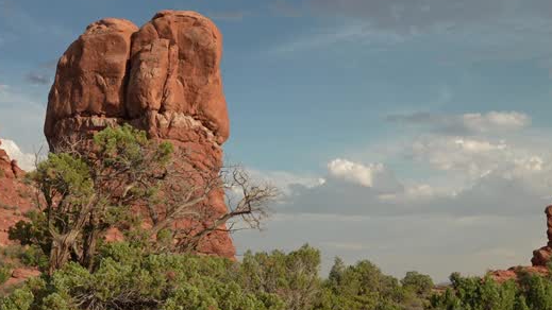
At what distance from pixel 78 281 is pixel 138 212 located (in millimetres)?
3730

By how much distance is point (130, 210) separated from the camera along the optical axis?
570 inches

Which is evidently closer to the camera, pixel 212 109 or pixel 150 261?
pixel 150 261

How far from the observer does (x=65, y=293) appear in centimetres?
1128

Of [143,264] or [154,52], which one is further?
[154,52]

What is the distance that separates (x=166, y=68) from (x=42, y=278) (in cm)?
3080

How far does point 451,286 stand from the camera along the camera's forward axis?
1624 cm

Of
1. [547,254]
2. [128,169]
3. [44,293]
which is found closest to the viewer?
[44,293]

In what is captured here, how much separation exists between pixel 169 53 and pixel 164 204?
28.4 m

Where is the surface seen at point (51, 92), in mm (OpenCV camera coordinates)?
(-15753, -4316, 44792)

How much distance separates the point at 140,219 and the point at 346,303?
12997 millimetres

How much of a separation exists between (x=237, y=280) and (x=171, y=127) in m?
26.9

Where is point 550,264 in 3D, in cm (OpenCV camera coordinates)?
(833, 336, 2265)

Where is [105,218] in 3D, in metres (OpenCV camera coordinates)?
(-3.66, 1.35, 13.96)

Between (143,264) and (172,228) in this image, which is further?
(172,228)

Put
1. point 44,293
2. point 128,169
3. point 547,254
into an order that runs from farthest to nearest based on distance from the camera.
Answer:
point 547,254 > point 128,169 > point 44,293

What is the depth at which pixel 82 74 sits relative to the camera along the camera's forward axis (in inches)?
1663

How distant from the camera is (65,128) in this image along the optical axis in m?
42.6

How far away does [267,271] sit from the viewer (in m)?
17.1

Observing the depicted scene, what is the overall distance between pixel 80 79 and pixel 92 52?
6.30 ft

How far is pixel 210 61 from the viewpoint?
42.7 metres

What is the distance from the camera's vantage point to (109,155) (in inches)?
545

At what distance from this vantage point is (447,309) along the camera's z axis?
15.2m
